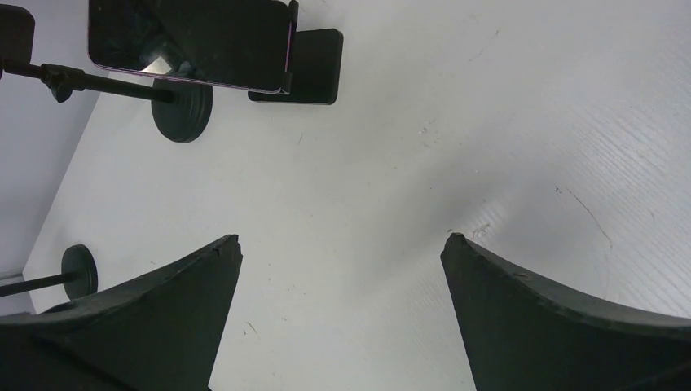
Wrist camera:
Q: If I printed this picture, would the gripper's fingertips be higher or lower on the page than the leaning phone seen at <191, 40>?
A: Lower.
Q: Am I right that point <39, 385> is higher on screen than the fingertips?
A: No.
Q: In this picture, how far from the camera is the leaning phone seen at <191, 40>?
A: 26.3 centimetres.
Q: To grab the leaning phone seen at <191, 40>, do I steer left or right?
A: Left.
